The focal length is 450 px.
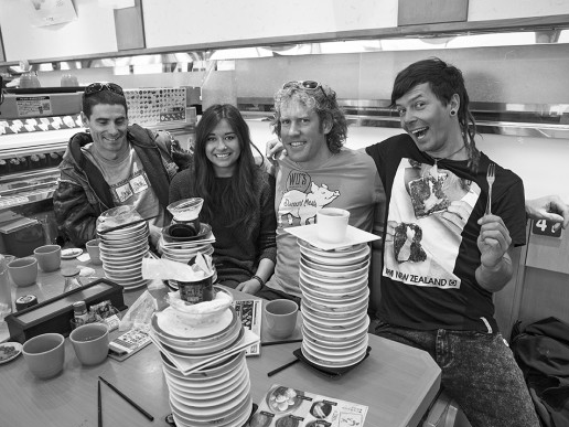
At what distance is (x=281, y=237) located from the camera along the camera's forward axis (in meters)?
2.05

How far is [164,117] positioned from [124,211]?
1.70 m

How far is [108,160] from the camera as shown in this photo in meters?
2.41

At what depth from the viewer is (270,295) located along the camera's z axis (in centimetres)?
192

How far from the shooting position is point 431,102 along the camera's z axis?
1.73 meters

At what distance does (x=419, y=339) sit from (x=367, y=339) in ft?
1.84

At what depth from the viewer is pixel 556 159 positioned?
83.6 inches

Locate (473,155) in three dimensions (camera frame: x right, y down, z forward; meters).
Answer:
(0.74, -0.23, 1.75)

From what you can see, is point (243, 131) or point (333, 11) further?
point (333, 11)

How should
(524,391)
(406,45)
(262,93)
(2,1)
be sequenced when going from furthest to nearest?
(2,1), (262,93), (406,45), (524,391)

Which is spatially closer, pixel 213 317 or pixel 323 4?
pixel 213 317

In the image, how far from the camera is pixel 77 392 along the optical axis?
1116 mm

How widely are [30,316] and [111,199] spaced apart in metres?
1.11

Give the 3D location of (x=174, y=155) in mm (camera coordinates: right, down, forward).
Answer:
(-671, -356, 2749)

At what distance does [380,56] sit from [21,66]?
4.29 meters

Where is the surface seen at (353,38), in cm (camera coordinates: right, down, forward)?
(40, -102, 263)

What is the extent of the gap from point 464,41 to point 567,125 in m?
0.64

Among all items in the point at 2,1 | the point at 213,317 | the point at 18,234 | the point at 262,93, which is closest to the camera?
the point at 213,317

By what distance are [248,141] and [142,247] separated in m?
0.74

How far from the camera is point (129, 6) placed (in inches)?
150

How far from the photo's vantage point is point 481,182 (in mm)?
1712

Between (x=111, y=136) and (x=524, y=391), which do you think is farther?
(x=111, y=136)

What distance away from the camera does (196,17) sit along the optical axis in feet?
11.3
